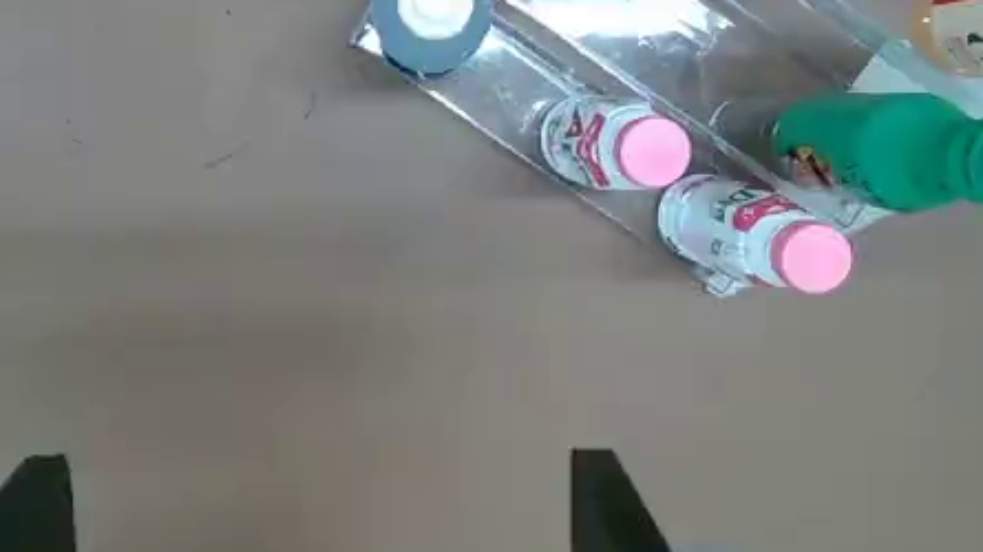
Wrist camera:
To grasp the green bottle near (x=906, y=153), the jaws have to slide right.
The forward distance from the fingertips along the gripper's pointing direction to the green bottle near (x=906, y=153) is 28 centimetres.
